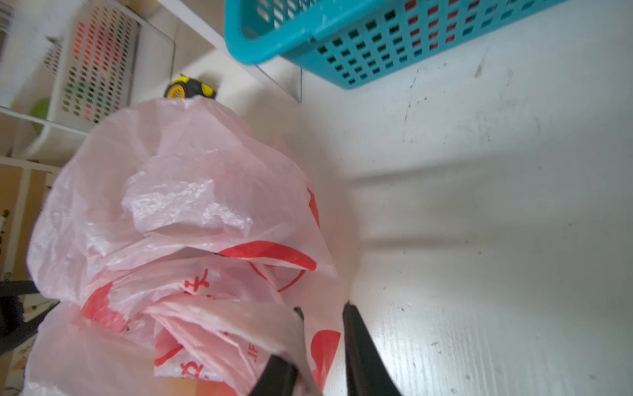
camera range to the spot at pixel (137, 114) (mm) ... 157
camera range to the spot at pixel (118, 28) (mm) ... 454
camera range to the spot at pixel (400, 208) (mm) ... 172
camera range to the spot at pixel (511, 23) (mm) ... 151
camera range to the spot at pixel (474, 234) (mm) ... 147
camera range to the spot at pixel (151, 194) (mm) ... 124
